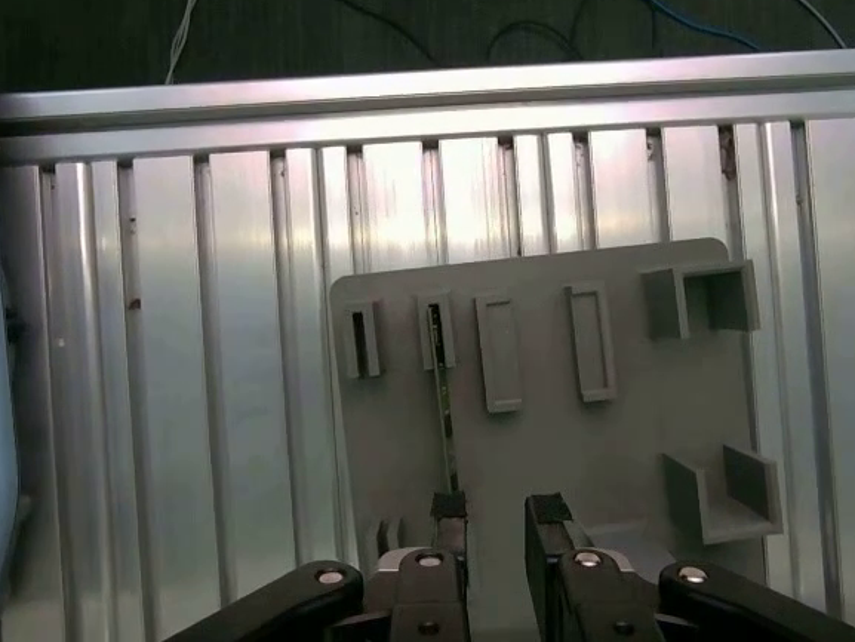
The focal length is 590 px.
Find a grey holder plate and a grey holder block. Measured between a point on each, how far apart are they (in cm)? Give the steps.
Grey holder plate: at (578, 405), depth ≈ 29.9 cm
Grey holder block: at (734, 507), depth ≈ 28.5 cm
Offset in the image plane ≈ 8.8 cm
Depth offset = 29.9 - 28.5 = 1.4 cm
Distance = √(offset in the image plane² + depth offset²) = √(8.8² + 1.4²) = 8.9 cm
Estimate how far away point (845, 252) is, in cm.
31.5
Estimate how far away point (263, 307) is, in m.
0.304
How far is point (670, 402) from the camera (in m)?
0.301
